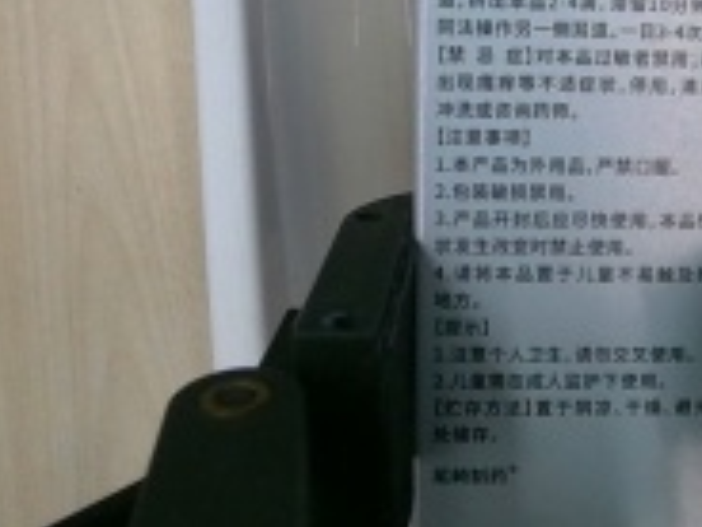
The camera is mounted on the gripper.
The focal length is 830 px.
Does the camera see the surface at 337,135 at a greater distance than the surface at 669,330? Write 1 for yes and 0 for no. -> 1
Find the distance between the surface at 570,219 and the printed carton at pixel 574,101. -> About 1.3 centimeters.
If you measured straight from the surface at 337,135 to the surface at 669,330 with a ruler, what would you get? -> My estimate is 16.9 centimeters.
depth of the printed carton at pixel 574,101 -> Looks like 8.5 centimeters.
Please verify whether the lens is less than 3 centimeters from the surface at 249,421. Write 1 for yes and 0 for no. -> 0
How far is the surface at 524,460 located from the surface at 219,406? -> It's about 3.5 centimeters.
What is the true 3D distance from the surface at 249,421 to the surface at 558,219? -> Approximately 3.9 centimeters.
